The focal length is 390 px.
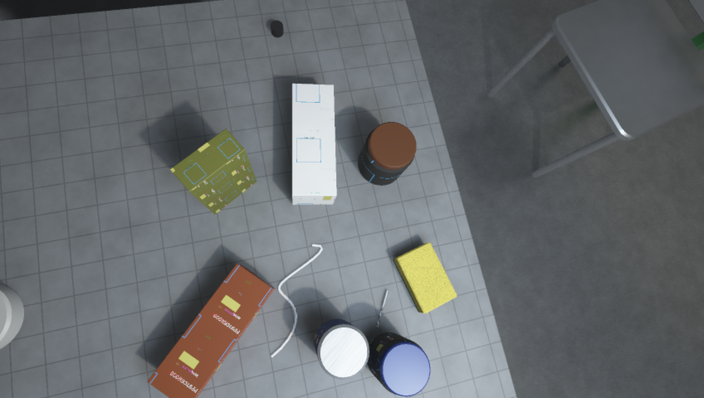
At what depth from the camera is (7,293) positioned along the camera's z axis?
23.19 inches

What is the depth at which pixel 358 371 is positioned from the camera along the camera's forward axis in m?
0.55

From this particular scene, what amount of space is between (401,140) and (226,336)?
0.40 metres

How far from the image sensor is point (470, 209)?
1518 mm

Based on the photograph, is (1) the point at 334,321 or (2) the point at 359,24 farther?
(2) the point at 359,24

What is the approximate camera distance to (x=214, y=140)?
0.54 metres

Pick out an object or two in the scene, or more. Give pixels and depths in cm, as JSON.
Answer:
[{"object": "can", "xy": [341, 349], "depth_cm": 55.4}, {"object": "box", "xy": [313, 144], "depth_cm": 65.5}, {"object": "sponge", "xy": [424, 278], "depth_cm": 67.0}, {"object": "cap", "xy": [276, 28], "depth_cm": 75.0}]

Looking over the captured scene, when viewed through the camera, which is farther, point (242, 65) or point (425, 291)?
point (242, 65)

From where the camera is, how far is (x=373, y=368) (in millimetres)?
600

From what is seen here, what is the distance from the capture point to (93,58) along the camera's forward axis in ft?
2.33

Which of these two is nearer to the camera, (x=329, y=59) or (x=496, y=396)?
(x=496, y=396)

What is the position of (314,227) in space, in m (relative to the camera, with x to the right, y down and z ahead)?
(-0.067, 0.051, 0.697)

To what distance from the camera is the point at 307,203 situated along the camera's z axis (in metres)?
0.70

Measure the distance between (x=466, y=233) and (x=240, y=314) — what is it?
422 millimetres

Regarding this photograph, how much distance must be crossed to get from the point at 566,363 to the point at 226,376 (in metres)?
1.31

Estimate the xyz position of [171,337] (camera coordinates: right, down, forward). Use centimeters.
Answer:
(-28.8, 22.2, 62.8)

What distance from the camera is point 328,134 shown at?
66.2cm

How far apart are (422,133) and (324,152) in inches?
8.67
